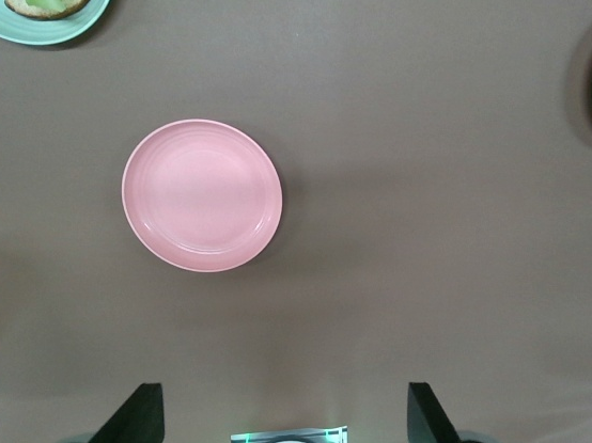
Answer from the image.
In a 1x2 grid whose cells are indexed by decreasing x, which cell contains the pink plate at column 201, row 188, column 1 or column 0?
Answer:
column 1
If this photo were rotated a quarter turn anticlockwise, which part would the pink plate at column 201, row 188 end up in, top or bottom?
Answer:
bottom
